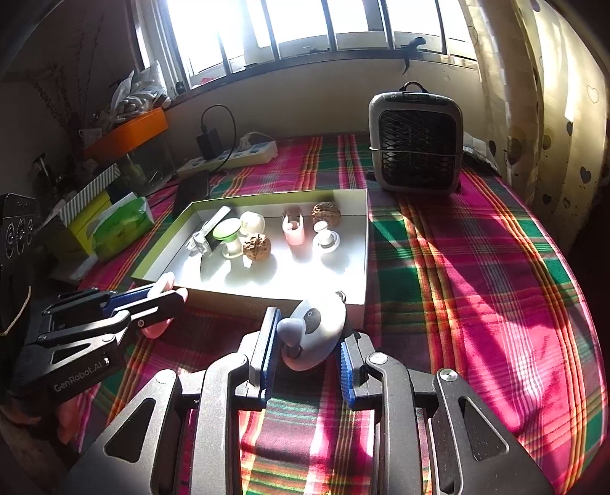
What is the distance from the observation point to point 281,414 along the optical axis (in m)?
0.133

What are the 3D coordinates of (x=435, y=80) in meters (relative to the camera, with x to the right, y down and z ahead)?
(0.317, -0.419, 0.376)

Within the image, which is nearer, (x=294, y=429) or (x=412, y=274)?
(x=294, y=429)

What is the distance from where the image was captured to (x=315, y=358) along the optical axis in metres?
0.095

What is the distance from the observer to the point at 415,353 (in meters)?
0.145

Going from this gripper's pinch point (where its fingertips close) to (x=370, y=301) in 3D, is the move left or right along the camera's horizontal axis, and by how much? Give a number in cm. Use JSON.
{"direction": "right", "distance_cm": 5.3}

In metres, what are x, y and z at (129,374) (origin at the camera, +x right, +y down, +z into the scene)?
(-0.175, 0.120, 0.164)

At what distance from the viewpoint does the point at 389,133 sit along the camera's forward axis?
0.235 m

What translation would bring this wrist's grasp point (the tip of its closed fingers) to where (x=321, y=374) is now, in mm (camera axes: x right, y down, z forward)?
(11, 47, 22)

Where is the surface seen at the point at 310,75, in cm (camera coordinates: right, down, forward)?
(1.6, -43.0, 44.1)

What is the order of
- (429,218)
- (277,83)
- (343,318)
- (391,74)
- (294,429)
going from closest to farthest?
1. (343,318)
2. (294,429)
3. (429,218)
4. (391,74)
5. (277,83)

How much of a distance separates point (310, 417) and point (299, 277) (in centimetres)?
12.5

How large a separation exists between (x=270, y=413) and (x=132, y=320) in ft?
0.358

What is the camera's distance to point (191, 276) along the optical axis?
246 millimetres

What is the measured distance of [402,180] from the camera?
0.876 ft

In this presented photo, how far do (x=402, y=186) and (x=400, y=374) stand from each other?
0.847 feet

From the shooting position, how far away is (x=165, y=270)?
0.858 ft

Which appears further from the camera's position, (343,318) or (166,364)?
(166,364)

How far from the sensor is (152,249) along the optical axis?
0.242 meters

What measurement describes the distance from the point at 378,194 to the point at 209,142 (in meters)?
0.398

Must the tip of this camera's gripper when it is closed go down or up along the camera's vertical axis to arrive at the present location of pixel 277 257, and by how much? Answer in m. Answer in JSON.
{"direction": "up", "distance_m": 0.034}

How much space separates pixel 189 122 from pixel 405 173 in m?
0.615

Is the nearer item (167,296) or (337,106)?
(167,296)

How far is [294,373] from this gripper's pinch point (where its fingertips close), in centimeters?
5.5

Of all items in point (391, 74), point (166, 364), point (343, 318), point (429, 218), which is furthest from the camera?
point (391, 74)

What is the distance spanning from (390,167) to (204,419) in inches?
11.70

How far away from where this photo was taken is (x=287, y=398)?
141 mm
